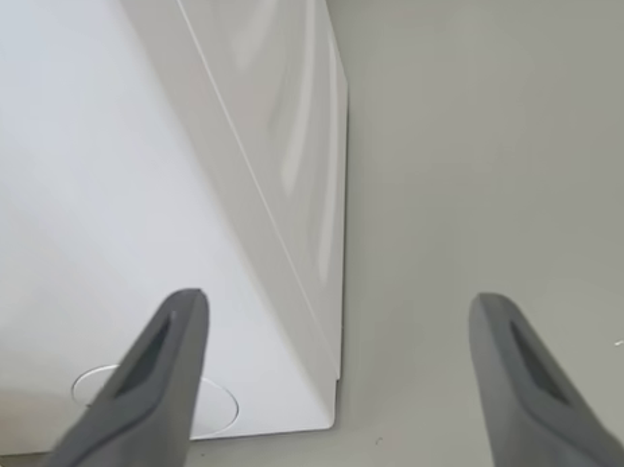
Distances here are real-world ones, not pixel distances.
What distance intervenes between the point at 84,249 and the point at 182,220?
0.187 feet

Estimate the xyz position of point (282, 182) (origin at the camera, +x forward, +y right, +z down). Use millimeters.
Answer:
(410, -18, -33)

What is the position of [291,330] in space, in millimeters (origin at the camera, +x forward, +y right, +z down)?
(399, -12, 57)

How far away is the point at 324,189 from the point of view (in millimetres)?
528

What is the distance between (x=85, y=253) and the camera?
1.095 feet

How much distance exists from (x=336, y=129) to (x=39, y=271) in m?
0.33

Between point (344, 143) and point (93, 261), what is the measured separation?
0.35 metres

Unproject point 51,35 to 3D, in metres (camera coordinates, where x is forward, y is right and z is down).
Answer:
(0.244, -0.097, -0.074)

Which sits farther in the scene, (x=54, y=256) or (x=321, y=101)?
(x=321, y=101)

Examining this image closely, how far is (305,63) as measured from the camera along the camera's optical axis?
1.688ft

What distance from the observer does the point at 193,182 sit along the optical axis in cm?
29.8

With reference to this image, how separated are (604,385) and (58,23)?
40.5 cm

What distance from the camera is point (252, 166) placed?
1.178 ft

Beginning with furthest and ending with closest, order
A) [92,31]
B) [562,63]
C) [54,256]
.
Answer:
[562,63] → [54,256] → [92,31]

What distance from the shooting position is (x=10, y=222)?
0.32 m

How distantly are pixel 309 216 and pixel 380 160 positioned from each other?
199 mm

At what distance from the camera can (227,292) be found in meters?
0.35

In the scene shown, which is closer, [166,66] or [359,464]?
[166,66]

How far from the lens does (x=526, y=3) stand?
74.3 centimetres

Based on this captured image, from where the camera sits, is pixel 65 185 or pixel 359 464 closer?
pixel 65 185

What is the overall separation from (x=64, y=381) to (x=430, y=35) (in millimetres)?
545

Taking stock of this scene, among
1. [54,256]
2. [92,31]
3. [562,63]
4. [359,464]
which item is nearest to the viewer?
[92,31]

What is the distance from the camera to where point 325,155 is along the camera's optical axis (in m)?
0.56
